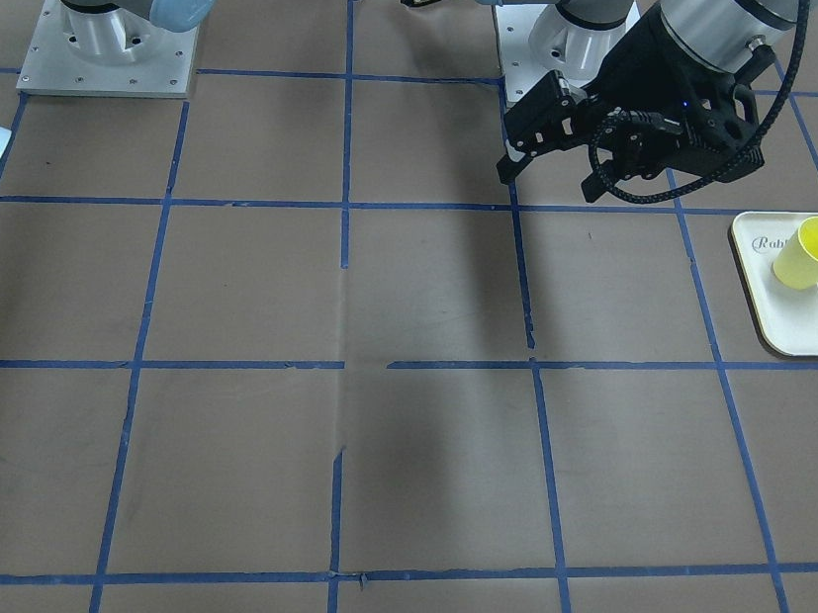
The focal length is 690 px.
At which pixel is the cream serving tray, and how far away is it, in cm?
(814, 320), 90.7 cm
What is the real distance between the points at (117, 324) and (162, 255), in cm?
10.9
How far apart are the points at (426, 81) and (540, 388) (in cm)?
52.0
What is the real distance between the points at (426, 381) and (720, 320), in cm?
39.9
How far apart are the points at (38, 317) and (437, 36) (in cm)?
73.2
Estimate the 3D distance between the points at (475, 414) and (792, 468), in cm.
37.9
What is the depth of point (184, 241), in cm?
92.9
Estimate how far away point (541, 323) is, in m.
0.894
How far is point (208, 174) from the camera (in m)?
0.986
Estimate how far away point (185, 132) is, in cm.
102.1
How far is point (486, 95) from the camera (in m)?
1.087
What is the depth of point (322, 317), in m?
0.878
